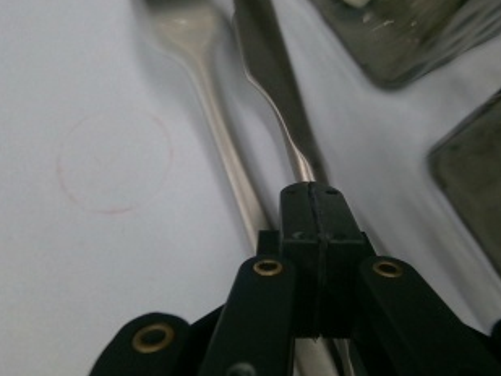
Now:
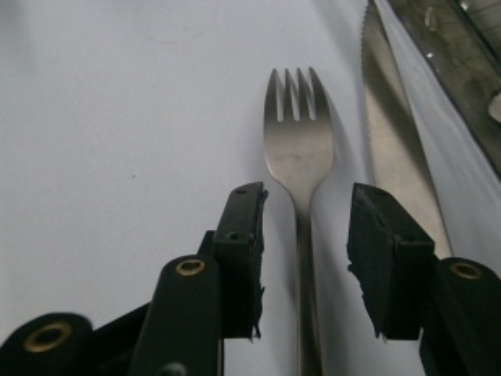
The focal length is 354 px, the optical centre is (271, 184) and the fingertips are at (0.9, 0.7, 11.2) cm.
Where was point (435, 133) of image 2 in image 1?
[288, 22]
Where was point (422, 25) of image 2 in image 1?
out of view
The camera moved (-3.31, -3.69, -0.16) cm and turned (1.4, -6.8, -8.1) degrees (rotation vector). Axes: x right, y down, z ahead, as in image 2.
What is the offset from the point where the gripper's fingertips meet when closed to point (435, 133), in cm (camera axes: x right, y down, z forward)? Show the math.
Match in image 1: (288, 22)
Lens distortion: small
With the camera's turn undone = (288, 22) rotated by (-1.4, 6.8, 8.1) degrees = (352, 37)
Shift in y = 37 - 133 = -96 px
Pixels from centre = 37 - 184 = -147 px
Depth = (focal length · move down - pixels from centre · move ahead) / shift = (354 · (-3.69) - (-147) · (-0.16)) / (-96) = (-1306.26 - 23.52) / (-96) = -1329.78 / (-96) = 13.9 cm
Right of the camera = (x - centre x) · depth / focal length = (435 - 271) · 13.9 / 354 = 6.4 cm
Down from the camera = (y - centre y) · depth / focal length = (133 - 184) · 13.9 / 354 = -2.0 cm
Offset = (right, down, depth) - fingertips = (6.4, -2.0, 13.9) - (0.9, 0.7, 11.2) = (5.5, -2.7, 2.7) cm
Is that point where the fingertips would close? no
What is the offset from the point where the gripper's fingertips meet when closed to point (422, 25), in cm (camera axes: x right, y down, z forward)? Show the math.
Match in image 1: out of view, so can't triangulate
Estimated depth ≈ 14.4 cm
Right of the camera = (x - centre x) · depth / focal length = (422 - 271) · 14.4 / 354 = 6.1 cm
Down from the camera = (y - centre y) · depth / focal length = (25 - 184) · 14.4 / 354 = -6.5 cm
Offset = (right, down, depth) - fingertips = (6.1, -6.5, 14.4) - (0.9, 0.7, 11.2) = (5.2, -7.2, 3.2) cm
Is that point where the fingertips would close? no
